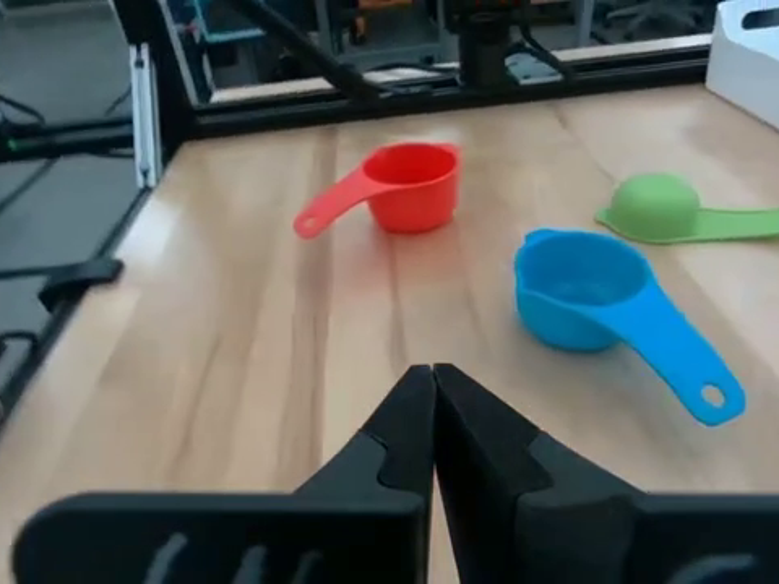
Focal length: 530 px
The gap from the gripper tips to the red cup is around eleven inches.
